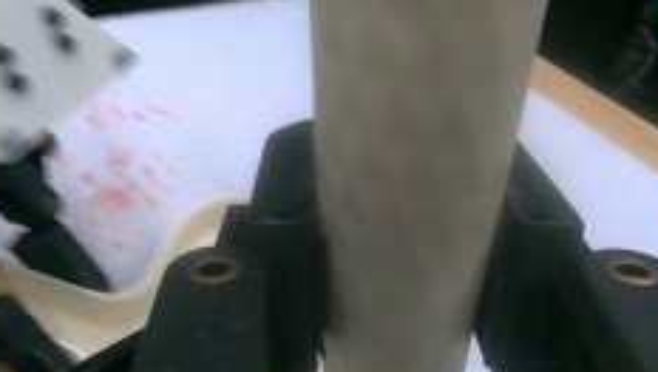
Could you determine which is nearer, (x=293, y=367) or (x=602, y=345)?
(x=602, y=345)

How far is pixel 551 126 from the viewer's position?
438 millimetres

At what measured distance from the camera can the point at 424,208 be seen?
0.233 ft

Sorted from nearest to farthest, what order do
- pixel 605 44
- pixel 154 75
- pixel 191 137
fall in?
pixel 191 137
pixel 154 75
pixel 605 44

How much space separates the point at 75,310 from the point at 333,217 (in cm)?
19.5

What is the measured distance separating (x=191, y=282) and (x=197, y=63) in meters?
0.367

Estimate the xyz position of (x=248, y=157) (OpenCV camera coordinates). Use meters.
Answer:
(-0.046, -0.016, 0.350)

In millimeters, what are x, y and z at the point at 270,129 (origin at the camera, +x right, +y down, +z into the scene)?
(-35, -35, 374)

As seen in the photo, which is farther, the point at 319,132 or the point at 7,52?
the point at 7,52

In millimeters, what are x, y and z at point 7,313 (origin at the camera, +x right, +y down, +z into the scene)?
(-102, 40, 198)

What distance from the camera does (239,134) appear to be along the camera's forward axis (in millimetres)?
364

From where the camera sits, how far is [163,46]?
1.401 ft

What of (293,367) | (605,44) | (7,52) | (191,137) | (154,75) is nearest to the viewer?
(293,367)

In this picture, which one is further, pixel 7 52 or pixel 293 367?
pixel 7 52

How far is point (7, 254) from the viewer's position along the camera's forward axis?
0.268m

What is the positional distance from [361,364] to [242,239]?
0.025 metres

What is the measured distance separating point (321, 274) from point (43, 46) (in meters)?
0.106

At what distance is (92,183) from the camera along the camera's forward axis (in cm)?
31.1

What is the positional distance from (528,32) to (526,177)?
0.028 m

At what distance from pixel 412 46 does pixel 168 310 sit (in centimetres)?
3.7

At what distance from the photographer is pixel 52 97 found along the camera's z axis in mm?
153

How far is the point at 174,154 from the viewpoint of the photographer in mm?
340

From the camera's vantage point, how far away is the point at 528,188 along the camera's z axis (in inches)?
3.27
